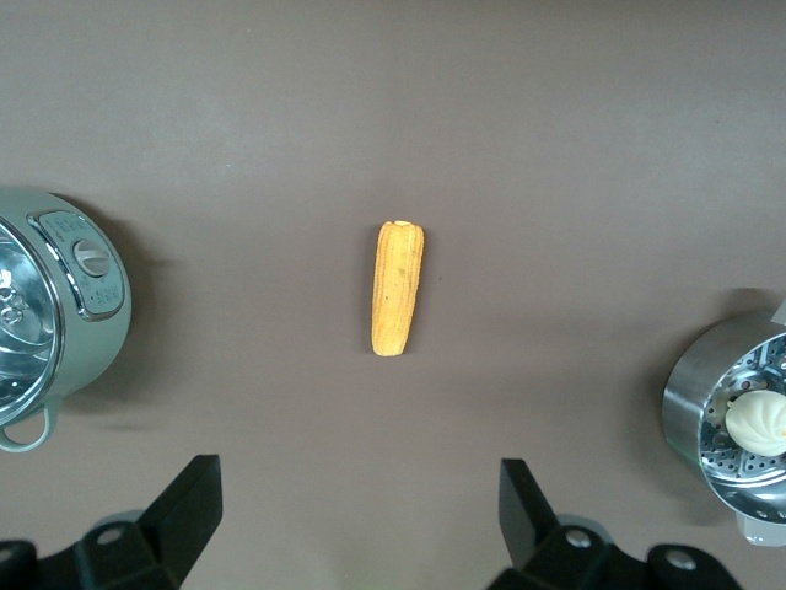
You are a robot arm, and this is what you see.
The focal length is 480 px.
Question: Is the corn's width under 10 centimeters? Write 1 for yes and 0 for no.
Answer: 1

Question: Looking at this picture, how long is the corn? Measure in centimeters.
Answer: 15.4

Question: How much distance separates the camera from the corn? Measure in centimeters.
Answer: 52.1

